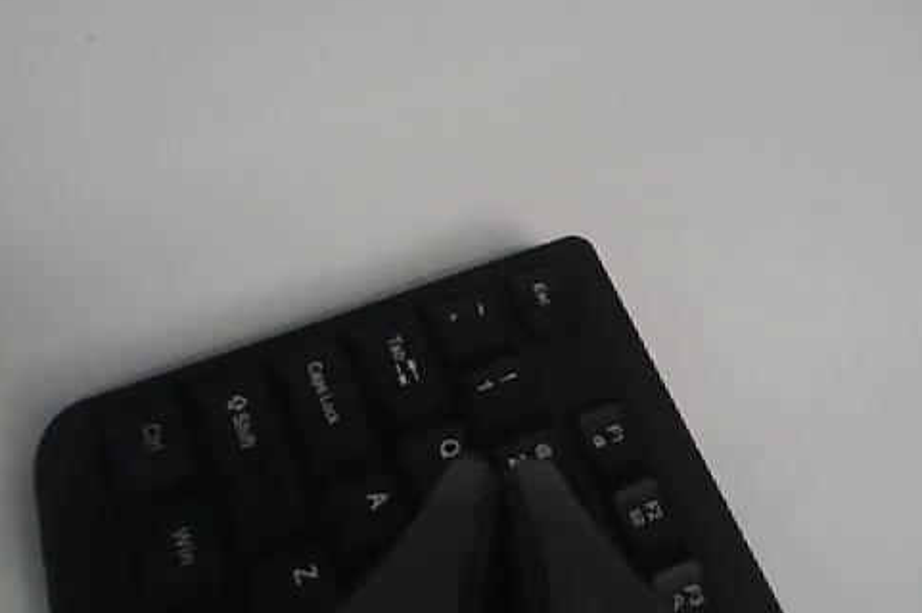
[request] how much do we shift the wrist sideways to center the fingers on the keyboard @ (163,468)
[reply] 7.0 centimeters to the left.
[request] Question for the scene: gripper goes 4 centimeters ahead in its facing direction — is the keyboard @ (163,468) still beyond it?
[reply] Yes.
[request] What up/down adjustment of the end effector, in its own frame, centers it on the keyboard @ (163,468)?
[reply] 2.9 centimeters down.
